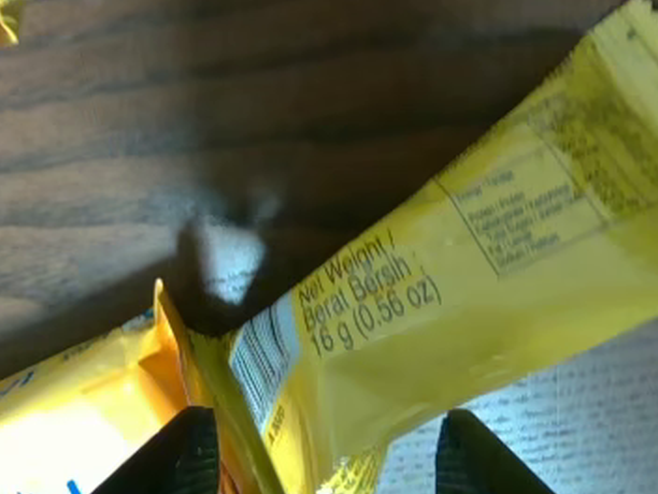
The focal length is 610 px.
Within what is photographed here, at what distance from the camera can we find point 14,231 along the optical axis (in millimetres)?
134

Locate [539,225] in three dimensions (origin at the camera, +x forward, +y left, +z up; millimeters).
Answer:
(99, -34, 4)

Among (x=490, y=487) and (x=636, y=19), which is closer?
(x=490, y=487)

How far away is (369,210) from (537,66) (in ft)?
0.143

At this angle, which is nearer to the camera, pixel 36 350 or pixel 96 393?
pixel 96 393

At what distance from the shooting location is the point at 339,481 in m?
0.101

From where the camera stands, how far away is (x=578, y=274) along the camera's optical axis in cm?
9.6

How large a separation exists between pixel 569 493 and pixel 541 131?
0.310 feet

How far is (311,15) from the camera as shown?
11.5cm

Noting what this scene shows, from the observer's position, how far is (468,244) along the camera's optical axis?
100 mm

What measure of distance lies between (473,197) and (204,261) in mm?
61

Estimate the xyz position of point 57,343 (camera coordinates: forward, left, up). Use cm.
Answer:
(14.3, 6.4, -2.3)

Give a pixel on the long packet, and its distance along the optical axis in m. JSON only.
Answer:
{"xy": [524, 261], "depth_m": 0.097}

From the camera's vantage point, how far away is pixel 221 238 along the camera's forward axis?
0.431 feet

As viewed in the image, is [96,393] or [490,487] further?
[96,393]

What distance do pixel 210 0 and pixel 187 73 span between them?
0.015 m

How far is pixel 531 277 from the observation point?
96mm

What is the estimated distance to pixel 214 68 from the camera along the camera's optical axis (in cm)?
11.9
